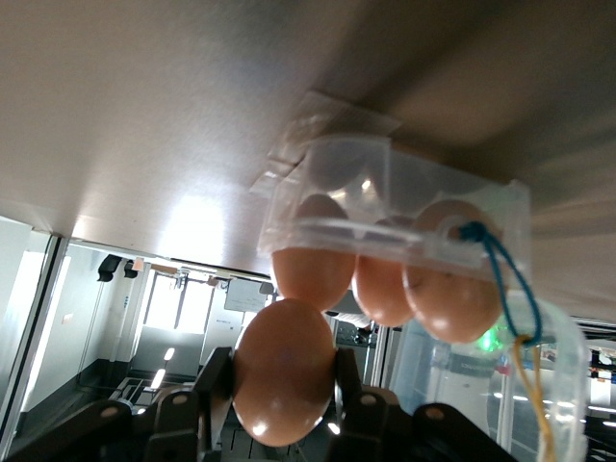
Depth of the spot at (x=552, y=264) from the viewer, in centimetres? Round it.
27 centimetres or so.
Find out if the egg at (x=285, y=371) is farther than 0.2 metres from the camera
No.
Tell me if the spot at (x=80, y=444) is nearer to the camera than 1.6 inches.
No.
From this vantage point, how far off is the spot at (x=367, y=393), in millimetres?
Estimated at 117 millimetres.
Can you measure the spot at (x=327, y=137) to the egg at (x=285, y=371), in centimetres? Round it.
Close to 8 centimetres.
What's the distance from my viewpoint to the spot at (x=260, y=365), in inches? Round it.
I'd estimate 5 inches.
